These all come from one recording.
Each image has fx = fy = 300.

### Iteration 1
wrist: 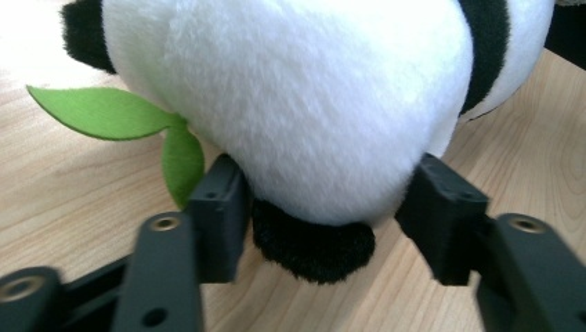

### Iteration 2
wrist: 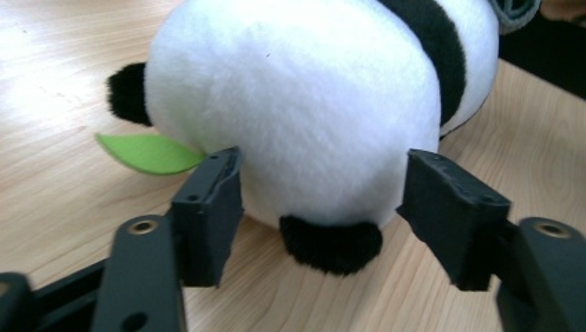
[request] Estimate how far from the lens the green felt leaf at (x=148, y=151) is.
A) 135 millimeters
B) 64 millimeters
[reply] A
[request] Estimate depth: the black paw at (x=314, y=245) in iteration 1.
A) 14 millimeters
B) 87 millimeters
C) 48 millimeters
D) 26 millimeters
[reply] B
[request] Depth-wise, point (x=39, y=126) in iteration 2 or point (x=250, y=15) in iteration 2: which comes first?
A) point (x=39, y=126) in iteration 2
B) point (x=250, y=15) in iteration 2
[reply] B
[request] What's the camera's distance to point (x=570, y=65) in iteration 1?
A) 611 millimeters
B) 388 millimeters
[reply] B
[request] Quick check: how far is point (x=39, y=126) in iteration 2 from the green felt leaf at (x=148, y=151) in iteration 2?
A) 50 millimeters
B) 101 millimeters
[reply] B
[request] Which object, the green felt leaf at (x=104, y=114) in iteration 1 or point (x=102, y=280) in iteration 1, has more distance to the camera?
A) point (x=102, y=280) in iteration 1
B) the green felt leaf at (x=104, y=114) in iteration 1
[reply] B
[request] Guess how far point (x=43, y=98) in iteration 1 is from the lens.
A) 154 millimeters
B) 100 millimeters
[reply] B
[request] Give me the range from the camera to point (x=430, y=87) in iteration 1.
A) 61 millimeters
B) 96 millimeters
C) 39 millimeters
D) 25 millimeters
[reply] B
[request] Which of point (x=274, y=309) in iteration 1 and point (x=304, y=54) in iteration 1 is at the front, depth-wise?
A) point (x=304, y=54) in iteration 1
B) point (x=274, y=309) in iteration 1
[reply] A
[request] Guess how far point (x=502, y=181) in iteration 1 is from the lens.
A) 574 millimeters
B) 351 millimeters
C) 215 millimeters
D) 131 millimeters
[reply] C
